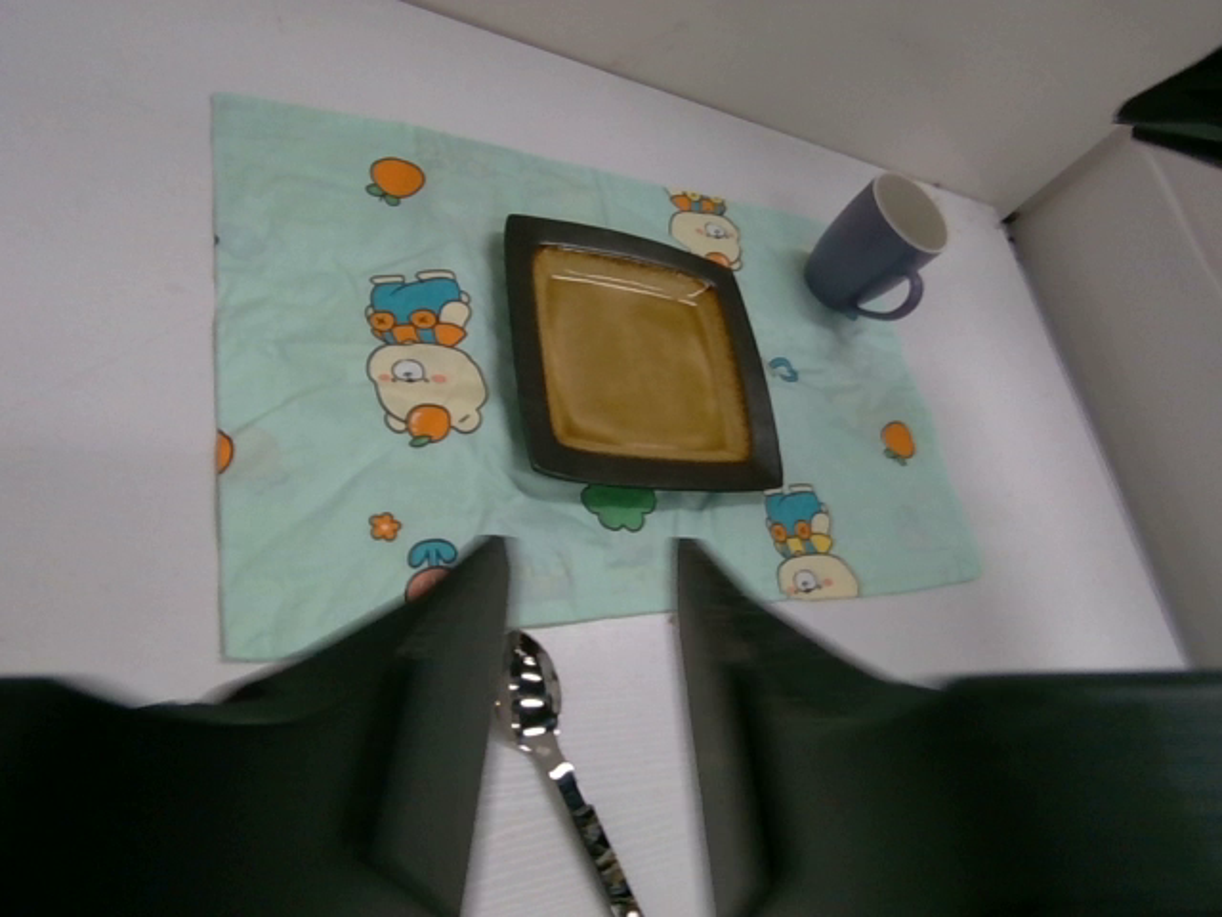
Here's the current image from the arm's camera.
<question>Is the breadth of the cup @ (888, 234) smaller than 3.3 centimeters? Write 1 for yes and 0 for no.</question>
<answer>0</answer>
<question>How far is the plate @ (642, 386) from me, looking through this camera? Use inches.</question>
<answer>20.4 inches</answer>
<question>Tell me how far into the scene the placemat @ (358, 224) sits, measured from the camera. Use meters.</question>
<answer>0.471 meters</answer>
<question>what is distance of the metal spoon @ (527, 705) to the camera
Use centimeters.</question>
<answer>37.9 centimeters</answer>
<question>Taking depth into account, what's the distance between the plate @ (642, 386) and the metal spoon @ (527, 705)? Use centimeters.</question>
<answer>23.4 centimeters</answer>
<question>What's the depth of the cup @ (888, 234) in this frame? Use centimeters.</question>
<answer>58.2 centimeters</answer>
